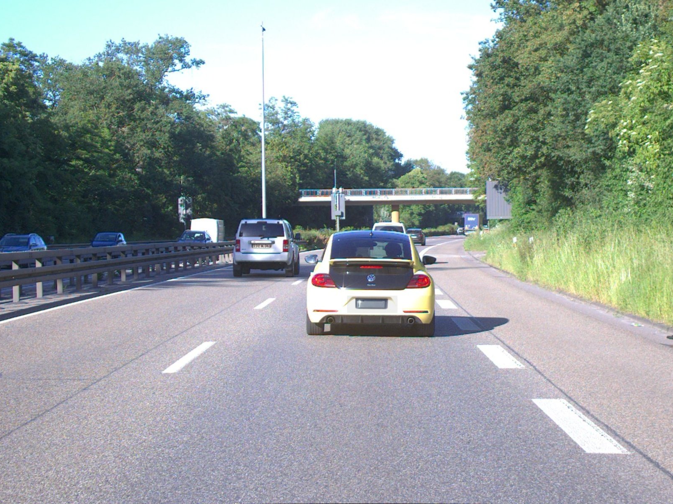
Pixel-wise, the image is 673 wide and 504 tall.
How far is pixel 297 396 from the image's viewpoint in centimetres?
1285

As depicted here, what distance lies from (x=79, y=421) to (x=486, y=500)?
164 inches

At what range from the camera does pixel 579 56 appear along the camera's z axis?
166 ft

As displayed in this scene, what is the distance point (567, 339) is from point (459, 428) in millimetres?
8813

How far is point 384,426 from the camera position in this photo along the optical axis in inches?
431

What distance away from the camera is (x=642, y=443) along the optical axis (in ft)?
33.8

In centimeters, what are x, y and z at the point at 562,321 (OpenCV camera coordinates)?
(372, 113, 2368)

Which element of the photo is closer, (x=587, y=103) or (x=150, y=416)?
(x=150, y=416)

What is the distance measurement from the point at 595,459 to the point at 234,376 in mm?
5684

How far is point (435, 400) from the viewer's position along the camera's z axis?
12725 millimetres

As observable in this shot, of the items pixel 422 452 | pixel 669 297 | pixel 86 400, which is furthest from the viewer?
pixel 669 297

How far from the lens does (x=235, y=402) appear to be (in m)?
12.3

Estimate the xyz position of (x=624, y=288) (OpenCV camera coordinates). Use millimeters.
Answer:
(5419, 683, 26995)

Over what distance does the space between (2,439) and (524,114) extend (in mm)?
49341

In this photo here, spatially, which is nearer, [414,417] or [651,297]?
[414,417]

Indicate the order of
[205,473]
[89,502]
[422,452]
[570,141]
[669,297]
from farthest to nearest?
[570,141] > [669,297] > [422,452] > [205,473] > [89,502]

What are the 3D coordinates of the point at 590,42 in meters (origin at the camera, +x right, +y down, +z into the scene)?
(8.74, -7.17, 49.52)

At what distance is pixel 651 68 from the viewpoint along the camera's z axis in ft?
145

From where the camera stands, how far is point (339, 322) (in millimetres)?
19054

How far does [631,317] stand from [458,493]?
56.5 feet

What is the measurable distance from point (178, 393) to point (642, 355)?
6512 millimetres

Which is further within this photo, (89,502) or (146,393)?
(146,393)

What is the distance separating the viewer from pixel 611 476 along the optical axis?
894 centimetres
